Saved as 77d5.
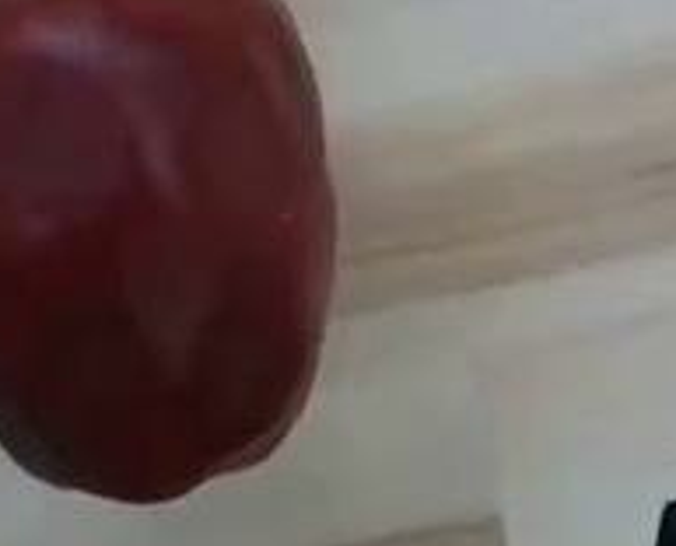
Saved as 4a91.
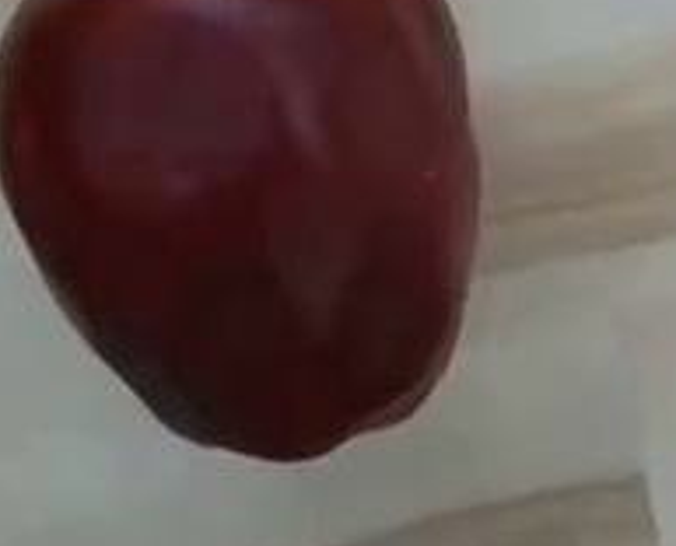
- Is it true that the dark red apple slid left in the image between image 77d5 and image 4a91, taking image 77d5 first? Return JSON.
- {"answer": "no"}
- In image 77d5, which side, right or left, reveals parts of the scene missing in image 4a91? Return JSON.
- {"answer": "right"}
